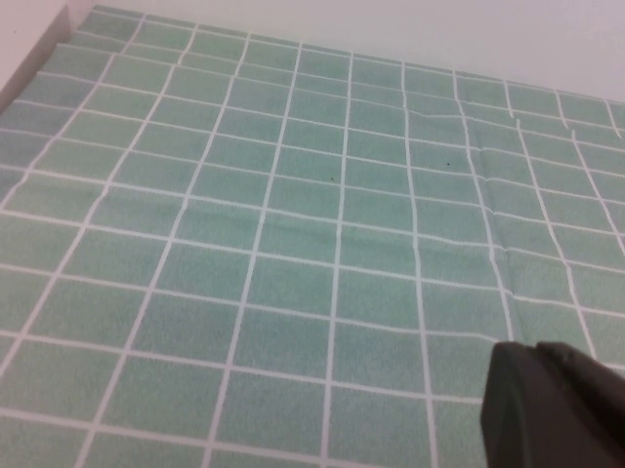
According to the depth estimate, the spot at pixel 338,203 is 43.8 centimeters from the camera.
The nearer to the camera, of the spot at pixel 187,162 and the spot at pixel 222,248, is the spot at pixel 222,248.
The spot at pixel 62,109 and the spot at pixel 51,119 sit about 1.7 centimeters from each other.
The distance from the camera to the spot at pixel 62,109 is 48.6 centimeters.
